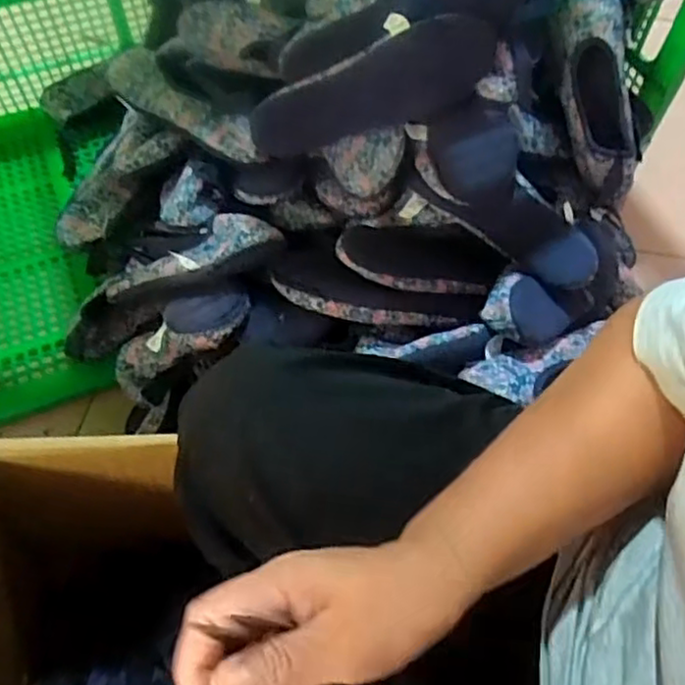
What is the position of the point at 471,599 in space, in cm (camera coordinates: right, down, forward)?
(6.3, 12.5, 34.7)

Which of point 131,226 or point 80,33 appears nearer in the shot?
point 131,226

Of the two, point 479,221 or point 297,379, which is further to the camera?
point 479,221

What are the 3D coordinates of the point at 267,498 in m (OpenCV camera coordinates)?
(-0.047, 0.097, 0.447)

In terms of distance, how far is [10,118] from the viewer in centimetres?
112.3

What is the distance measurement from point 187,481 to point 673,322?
0.308 m

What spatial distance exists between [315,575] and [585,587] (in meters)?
0.184

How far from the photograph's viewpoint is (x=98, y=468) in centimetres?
62.3

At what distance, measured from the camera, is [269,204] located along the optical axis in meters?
0.778

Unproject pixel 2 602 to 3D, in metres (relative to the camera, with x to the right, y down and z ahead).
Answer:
(-0.309, 0.234, 0.659)

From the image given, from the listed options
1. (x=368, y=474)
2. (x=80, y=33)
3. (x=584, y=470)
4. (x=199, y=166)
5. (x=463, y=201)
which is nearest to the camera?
(x=584, y=470)

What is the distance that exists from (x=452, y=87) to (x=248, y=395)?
44.6 centimetres

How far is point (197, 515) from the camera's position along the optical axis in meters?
0.463

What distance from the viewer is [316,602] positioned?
321mm

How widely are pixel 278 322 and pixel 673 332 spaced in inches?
17.58

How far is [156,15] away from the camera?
1.026m

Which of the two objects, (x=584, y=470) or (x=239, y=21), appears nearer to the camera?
(x=584, y=470)

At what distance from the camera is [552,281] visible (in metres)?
0.707

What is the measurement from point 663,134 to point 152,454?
3.119ft

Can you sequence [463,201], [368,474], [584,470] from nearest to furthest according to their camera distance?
1. [584,470]
2. [368,474]
3. [463,201]

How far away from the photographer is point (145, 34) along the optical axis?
3.504 ft

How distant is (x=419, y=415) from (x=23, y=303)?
0.754 metres

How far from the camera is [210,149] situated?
789 mm
